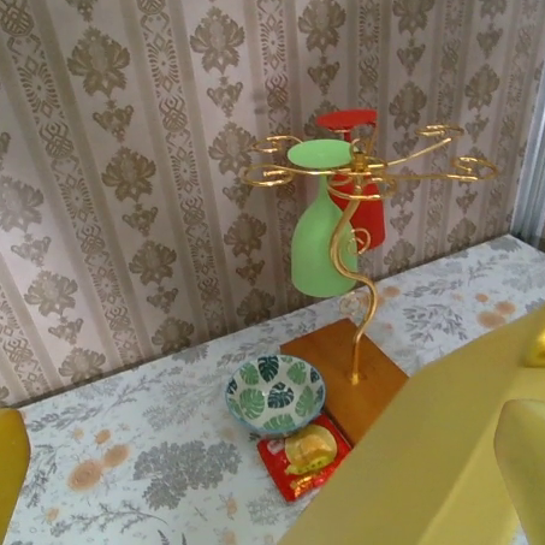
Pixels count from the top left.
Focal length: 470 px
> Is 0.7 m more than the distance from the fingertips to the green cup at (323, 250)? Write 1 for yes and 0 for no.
1
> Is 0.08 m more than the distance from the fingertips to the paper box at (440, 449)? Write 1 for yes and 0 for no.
0
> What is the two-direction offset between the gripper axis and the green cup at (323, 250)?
0.077 m to the right; 0.154 m down
